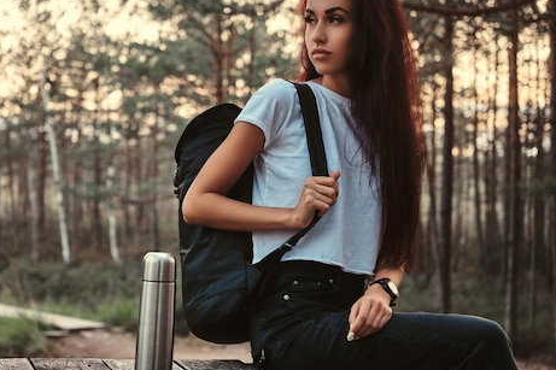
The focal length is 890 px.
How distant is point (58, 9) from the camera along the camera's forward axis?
3034cm

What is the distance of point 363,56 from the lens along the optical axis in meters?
2.69

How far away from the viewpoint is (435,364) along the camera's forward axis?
2.32 m

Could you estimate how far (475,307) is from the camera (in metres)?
21.7

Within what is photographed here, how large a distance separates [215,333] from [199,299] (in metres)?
0.13

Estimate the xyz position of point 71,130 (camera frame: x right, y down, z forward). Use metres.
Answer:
(-10.62, -2.80, 45.48)

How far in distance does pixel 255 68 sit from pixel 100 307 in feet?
30.3

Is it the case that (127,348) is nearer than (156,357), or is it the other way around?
(156,357)

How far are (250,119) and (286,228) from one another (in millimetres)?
318

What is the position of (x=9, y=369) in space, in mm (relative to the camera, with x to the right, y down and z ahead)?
(-745, 511, 2446)

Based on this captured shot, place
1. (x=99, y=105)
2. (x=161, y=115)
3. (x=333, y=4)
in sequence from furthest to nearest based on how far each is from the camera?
(x=99, y=105)
(x=161, y=115)
(x=333, y=4)

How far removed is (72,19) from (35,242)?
8254 millimetres

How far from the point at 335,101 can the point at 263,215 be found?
453 millimetres

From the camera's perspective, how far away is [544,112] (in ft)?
91.1

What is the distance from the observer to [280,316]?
2435mm

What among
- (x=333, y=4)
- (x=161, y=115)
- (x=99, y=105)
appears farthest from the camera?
(x=99, y=105)

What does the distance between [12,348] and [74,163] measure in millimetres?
32777

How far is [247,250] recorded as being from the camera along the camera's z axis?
2.51 meters

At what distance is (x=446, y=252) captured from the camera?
17.4 meters

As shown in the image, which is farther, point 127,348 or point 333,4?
point 127,348

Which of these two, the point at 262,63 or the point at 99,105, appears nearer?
the point at 262,63

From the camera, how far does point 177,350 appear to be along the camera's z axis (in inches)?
570

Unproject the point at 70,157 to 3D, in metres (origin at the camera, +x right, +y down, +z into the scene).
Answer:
(-9.21, -1.23, 39.23)
